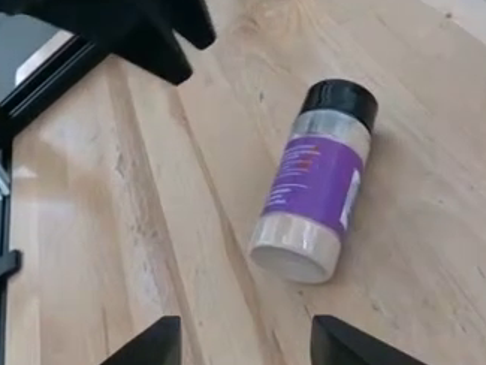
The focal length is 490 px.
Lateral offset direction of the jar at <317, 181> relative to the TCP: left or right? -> Right
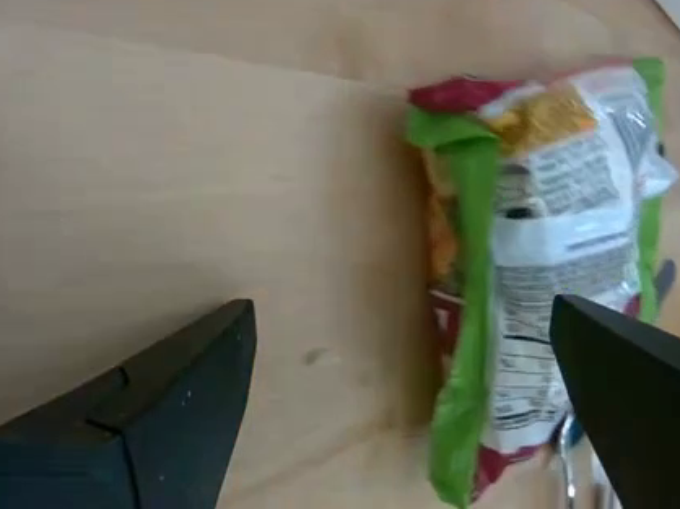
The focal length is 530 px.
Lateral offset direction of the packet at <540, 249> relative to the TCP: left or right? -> Right
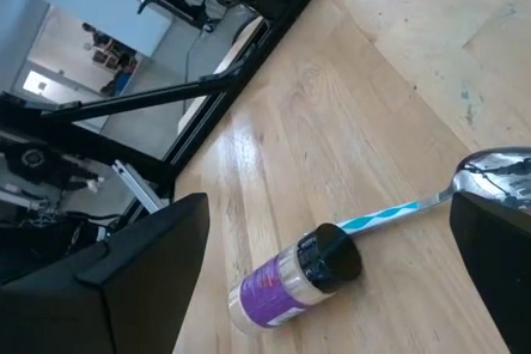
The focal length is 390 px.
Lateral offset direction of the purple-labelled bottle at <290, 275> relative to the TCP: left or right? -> Left
